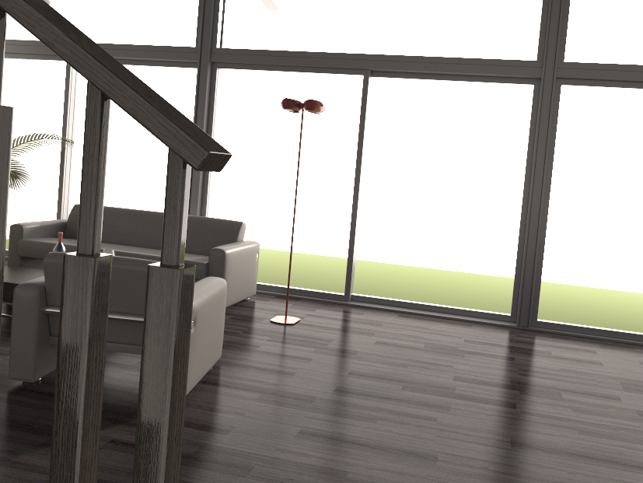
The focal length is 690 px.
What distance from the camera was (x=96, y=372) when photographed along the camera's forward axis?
871 mm

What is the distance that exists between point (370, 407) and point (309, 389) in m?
0.40

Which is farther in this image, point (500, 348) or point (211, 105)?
point (211, 105)

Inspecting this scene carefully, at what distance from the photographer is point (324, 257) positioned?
994 cm

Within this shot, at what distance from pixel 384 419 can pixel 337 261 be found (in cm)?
598

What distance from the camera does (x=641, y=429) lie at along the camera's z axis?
12.4 feet

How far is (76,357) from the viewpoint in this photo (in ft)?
2.79

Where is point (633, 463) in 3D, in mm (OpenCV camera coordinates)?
(1469, 1046, 3295)

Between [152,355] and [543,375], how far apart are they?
4.29 meters

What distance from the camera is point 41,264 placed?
6458mm

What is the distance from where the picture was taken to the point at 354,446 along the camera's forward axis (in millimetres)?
3225

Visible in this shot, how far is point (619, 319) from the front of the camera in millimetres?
6999

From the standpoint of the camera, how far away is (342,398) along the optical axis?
12.7ft

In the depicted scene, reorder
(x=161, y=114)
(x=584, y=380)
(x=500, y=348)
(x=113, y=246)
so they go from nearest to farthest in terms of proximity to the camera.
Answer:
(x=161, y=114) → (x=584, y=380) → (x=500, y=348) → (x=113, y=246)

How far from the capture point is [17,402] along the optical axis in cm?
341

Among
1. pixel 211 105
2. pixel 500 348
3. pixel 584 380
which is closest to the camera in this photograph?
pixel 584 380

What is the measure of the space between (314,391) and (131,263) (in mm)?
1258

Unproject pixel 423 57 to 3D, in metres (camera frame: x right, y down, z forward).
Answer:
(0.93, -1.68, 6.19)

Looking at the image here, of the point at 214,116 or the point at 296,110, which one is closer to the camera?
the point at 296,110

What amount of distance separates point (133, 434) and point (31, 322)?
2.94ft

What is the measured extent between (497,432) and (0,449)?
2.32 metres

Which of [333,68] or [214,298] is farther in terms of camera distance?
[333,68]

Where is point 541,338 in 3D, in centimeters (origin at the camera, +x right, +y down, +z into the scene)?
(184, 81, 581)
